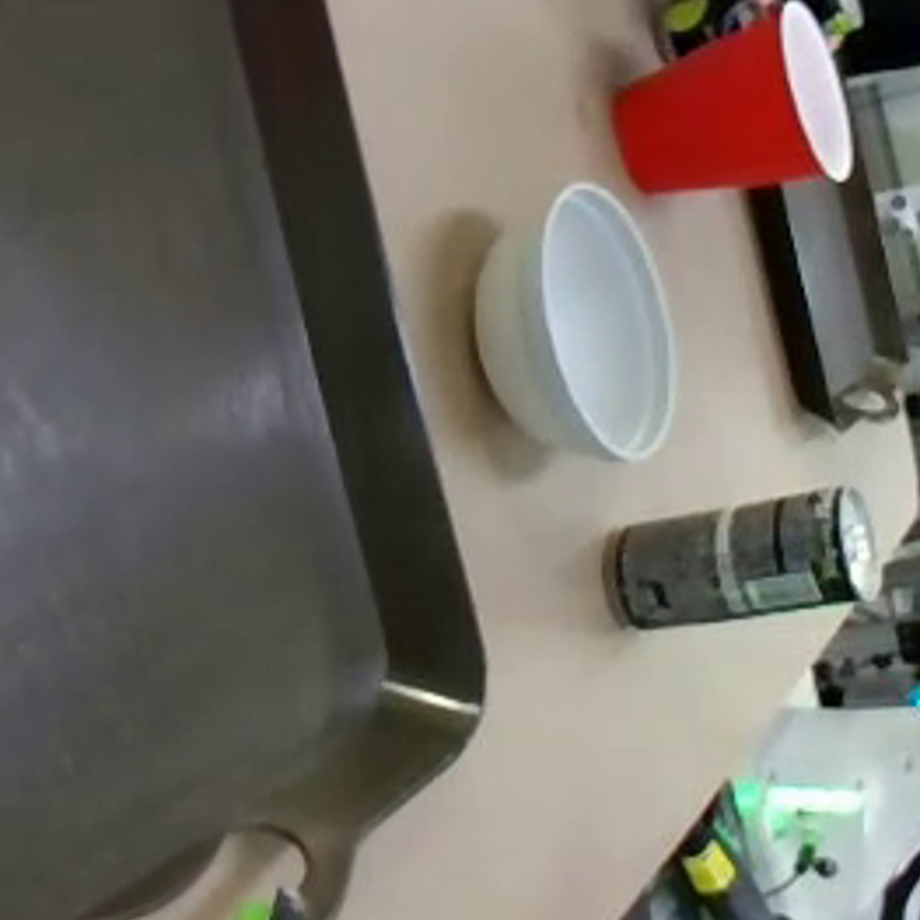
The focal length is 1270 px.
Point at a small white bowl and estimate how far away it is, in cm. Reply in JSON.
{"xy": [536, 281], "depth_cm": 45.4}
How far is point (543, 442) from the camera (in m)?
0.495
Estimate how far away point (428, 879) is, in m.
0.407
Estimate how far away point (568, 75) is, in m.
0.606
